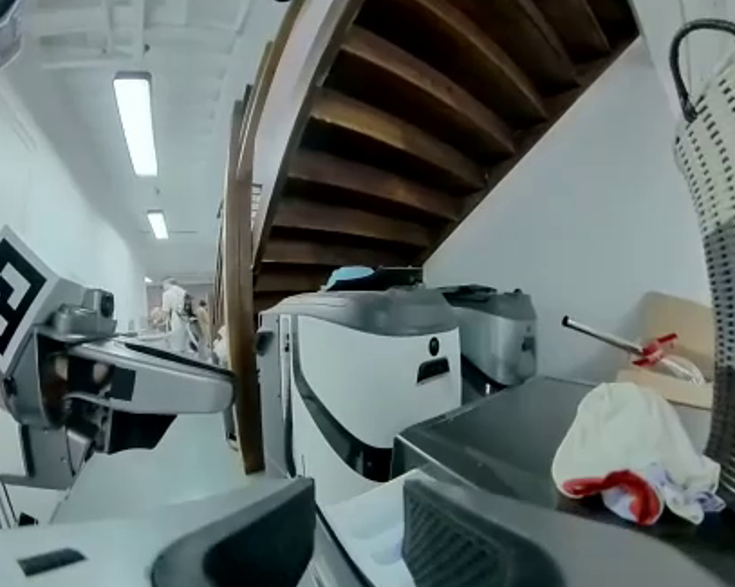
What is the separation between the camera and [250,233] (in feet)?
4.89

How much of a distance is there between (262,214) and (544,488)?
4.742 ft

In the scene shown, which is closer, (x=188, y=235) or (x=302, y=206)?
(x=302, y=206)

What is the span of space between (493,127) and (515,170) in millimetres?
328

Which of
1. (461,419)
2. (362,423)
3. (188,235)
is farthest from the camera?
(188,235)

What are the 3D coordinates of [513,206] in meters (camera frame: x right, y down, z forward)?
(0.869, -0.542, 1.551)

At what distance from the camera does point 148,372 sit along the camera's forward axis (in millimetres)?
125

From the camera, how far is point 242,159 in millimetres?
1430

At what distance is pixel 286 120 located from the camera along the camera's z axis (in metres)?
1.02

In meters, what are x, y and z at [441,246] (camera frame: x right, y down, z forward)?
(0.534, -0.348, 1.979)

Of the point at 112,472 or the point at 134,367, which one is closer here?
the point at 134,367

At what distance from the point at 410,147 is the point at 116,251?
3.71 metres

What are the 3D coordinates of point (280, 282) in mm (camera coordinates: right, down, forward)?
(-559, -81, 1729)

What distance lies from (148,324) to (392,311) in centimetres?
473.4

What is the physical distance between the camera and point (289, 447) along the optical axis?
29.11 inches

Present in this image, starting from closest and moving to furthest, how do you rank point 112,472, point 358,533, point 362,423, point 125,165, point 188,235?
point 358,533, point 362,423, point 112,472, point 125,165, point 188,235

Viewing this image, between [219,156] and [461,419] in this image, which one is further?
[219,156]

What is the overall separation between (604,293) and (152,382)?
1.68 m

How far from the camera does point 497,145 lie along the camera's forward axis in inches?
55.26

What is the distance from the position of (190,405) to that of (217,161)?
3.05 meters

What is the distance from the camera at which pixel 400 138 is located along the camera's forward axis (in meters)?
1.24

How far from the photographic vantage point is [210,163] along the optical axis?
2474 millimetres

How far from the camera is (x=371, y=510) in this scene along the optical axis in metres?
0.25
